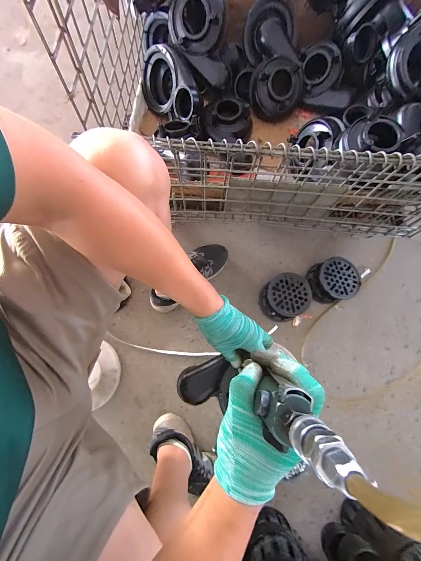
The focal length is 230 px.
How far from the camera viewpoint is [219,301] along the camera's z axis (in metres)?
0.352

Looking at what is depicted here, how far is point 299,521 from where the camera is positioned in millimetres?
618

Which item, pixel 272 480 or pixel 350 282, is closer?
pixel 272 480

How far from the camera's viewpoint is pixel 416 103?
18.90 inches

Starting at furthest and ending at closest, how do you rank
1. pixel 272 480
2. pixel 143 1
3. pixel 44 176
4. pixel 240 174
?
1. pixel 143 1
2. pixel 240 174
3. pixel 272 480
4. pixel 44 176

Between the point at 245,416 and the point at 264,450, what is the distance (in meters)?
0.031

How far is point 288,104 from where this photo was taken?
0.618 metres

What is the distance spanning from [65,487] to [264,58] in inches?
37.54

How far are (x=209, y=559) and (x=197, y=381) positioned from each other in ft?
0.902

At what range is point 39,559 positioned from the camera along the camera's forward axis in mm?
261

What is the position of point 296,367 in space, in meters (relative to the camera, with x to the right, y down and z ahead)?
(0.081, 0.082, 0.218)

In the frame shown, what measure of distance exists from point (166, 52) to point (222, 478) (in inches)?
32.92

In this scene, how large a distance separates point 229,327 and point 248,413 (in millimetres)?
146

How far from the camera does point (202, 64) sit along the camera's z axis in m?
0.581

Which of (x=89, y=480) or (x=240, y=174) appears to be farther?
(x=240, y=174)

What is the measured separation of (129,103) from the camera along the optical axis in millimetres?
595

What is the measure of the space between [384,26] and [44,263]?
2.894ft

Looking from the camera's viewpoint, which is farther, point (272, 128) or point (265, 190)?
point (272, 128)

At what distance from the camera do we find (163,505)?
1.328 ft

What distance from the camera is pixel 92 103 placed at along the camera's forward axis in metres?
0.409

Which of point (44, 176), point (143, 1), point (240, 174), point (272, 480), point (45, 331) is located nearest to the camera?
point (44, 176)

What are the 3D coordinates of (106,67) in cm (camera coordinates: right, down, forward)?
(-20.0, -41.2, 44.7)

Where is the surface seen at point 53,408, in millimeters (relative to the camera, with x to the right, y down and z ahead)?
(-214, 174, 315)
